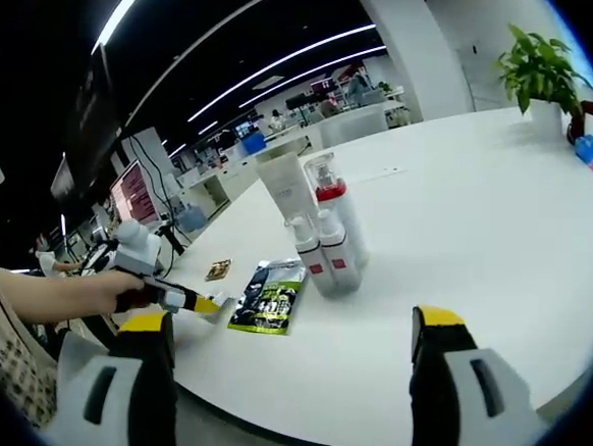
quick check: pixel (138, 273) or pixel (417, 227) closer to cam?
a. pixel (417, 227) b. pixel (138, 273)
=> b. pixel (138, 273)
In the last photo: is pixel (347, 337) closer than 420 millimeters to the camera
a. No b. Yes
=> b. Yes
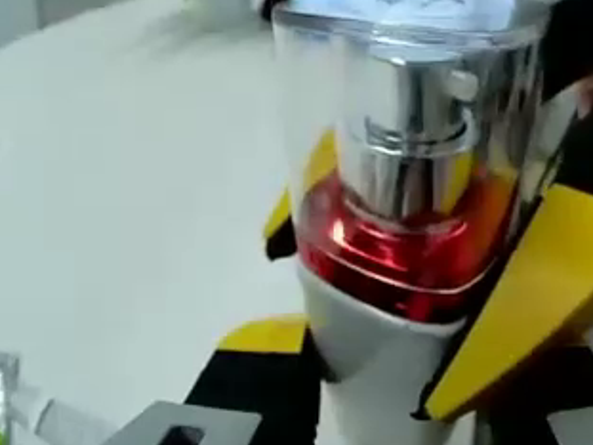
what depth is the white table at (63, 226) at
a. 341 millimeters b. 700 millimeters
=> a. 341 millimeters
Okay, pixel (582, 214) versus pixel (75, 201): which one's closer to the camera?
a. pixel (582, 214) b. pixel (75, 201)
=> a. pixel (582, 214)
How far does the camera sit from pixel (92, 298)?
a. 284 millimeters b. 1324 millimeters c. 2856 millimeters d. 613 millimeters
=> a. 284 millimeters
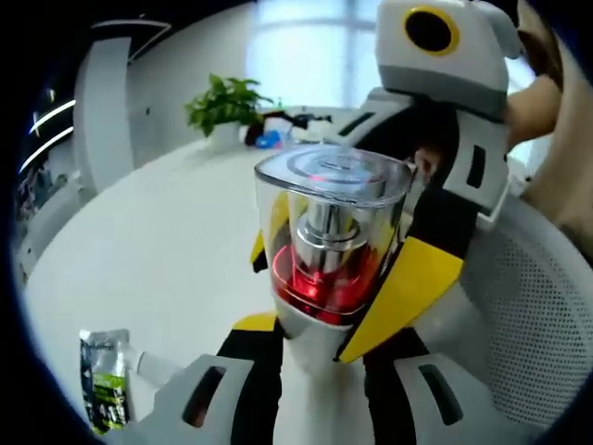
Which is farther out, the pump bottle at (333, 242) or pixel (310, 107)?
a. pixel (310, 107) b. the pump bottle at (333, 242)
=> a. pixel (310, 107)
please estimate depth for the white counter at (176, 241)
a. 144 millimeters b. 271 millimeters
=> b. 271 millimeters
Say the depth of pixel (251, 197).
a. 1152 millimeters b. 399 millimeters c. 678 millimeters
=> b. 399 millimeters
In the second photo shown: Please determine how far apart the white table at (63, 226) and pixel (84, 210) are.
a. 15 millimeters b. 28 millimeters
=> b. 28 millimeters
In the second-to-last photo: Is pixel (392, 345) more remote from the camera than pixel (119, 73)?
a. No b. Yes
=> a. No
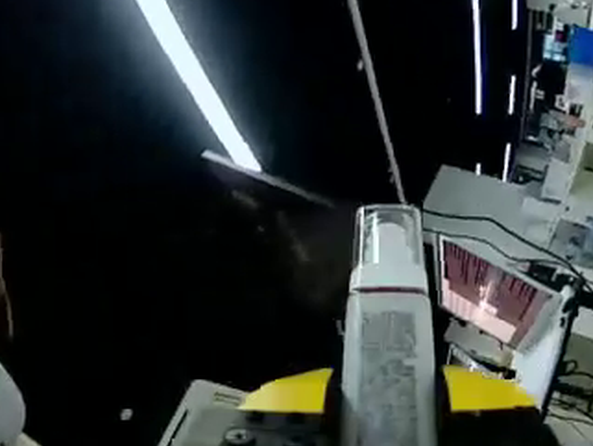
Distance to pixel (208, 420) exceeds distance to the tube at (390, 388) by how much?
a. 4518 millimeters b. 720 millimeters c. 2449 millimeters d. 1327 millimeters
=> c. 2449 millimeters
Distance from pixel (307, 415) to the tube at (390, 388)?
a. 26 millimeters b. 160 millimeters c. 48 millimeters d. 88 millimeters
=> a. 26 millimeters
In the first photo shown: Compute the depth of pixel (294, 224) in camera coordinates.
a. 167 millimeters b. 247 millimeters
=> b. 247 millimeters
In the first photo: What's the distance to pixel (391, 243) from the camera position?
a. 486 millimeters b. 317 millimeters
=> b. 317 millimeters
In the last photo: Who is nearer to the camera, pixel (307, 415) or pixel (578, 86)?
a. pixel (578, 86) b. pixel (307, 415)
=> b. pixel (307, 415)
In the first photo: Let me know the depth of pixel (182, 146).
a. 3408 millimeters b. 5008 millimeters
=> b. 5008 millimeters
